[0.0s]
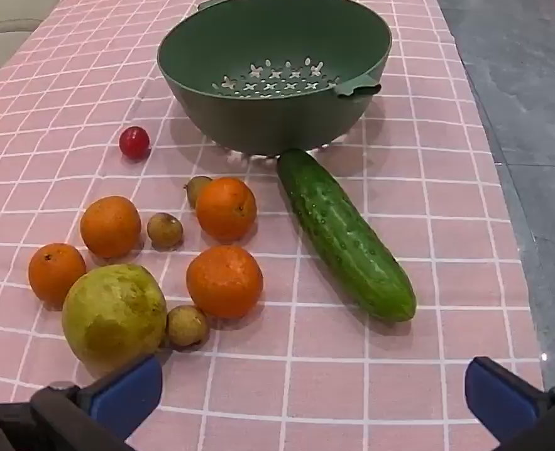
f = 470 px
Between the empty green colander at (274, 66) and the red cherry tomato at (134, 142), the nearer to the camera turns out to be the red cherry tomato.
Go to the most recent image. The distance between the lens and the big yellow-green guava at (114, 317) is 24.1 centimetres.
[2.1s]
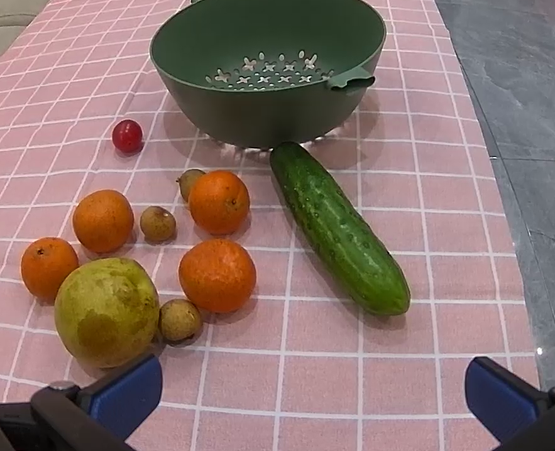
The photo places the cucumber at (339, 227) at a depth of 28.6 centimetres.
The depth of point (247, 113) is 32.4 centimetres.
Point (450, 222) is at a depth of 32.8 centimetres.
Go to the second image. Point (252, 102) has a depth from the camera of 31.2 centimetres.
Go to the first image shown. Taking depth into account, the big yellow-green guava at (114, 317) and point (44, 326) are 10.4 centimetres apart.
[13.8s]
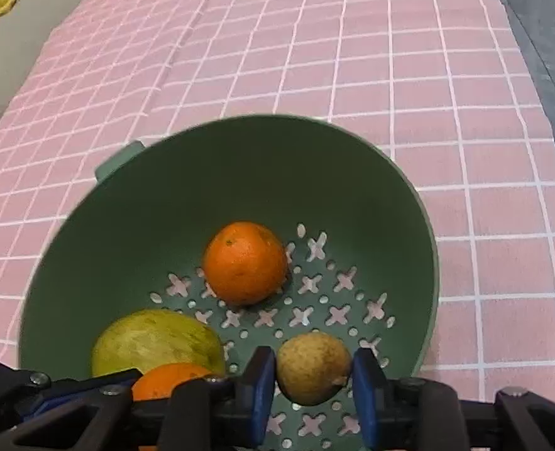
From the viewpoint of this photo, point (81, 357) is 22.5 centimetres away.
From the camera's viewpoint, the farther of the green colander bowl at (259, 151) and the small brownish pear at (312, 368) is the green colander bowl.
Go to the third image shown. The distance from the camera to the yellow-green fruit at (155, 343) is 20.3 centimetres.
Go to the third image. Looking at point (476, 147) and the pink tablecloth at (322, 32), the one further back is the pink tablecloth at (322, 32).
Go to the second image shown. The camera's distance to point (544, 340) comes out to 66.8 centimetres.
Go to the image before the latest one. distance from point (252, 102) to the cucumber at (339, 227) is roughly 10.5 centimetres
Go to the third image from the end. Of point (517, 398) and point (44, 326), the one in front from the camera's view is point (517, 398).
